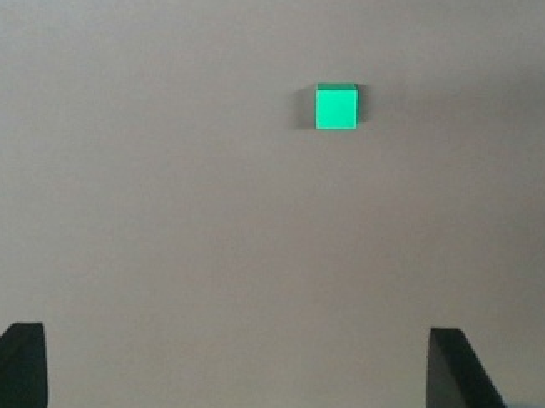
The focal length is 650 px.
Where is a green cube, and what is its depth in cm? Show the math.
Position in the image: (336, 109)
Edge pixels: (313, 106), (360, 106)
Size in pixels = 360 - 313 = 47 px
True size ~ 4.1 cm
Depth = focal length * true size / size in pixels = 650 * 4.1 / 47 = 56.7 cm
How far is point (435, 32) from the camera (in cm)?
56.4
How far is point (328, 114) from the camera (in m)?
0.573
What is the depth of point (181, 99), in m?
0.587
